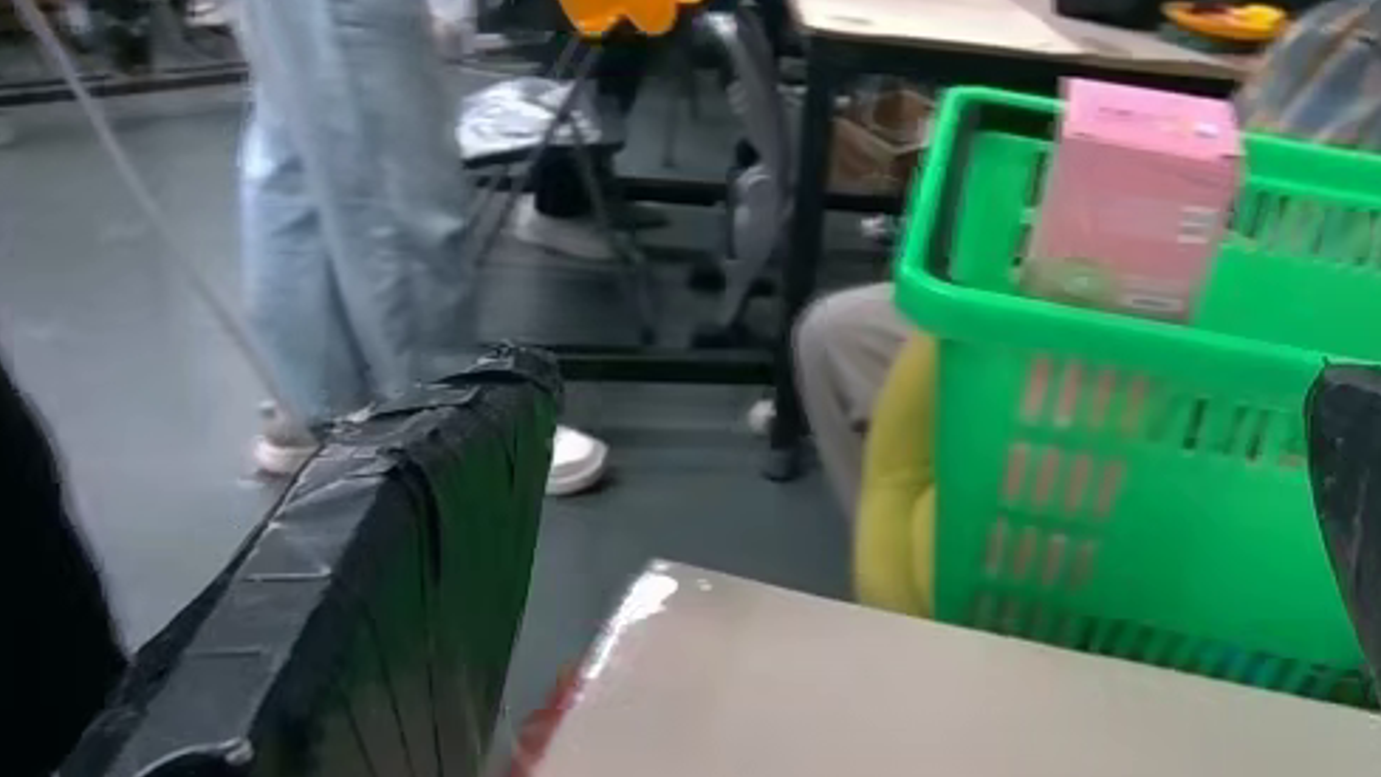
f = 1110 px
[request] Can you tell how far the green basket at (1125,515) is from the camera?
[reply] Around 50.3 cm.
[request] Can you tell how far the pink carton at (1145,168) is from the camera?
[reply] Around 45.9 cm.
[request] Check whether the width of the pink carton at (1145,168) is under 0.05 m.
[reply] No.
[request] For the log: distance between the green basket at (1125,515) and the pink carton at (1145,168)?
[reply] Around 15.9 cm.
